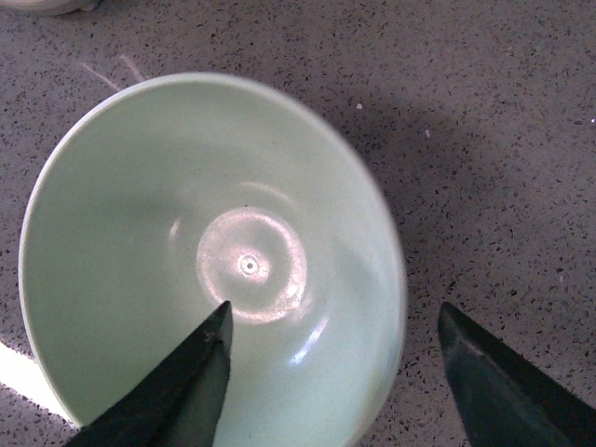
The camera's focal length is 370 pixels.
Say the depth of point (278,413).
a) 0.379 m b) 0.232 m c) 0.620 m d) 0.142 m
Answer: d
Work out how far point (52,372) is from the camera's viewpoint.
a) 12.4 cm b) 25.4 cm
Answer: a
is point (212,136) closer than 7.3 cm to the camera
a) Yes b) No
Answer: b
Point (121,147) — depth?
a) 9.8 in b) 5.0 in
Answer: b
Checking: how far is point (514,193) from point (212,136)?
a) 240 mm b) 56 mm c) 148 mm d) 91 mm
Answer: c
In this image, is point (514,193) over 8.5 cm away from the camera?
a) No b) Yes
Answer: b
